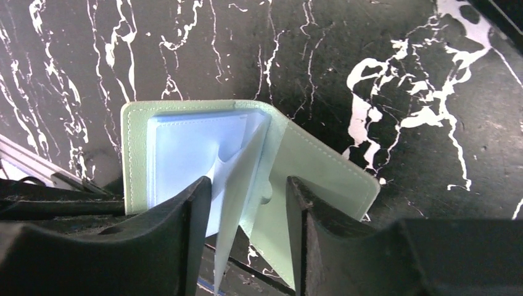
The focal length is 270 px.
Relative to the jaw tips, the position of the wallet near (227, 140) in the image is higher.
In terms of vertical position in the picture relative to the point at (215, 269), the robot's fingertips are further up.
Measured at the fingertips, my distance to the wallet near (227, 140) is 2.6 cm.
